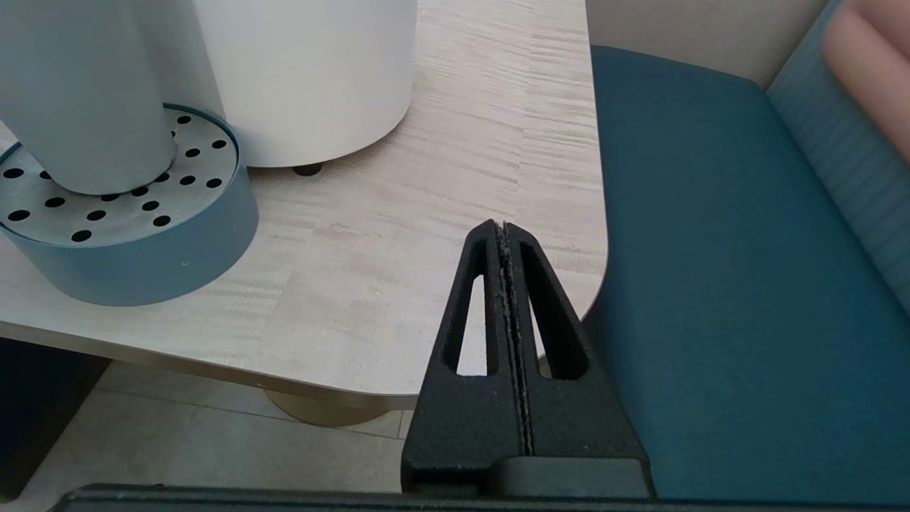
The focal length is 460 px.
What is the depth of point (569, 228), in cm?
31.0
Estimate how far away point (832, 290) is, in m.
0.615
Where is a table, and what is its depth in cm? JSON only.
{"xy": [398, 235], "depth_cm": 28.9}
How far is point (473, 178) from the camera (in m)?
0.335
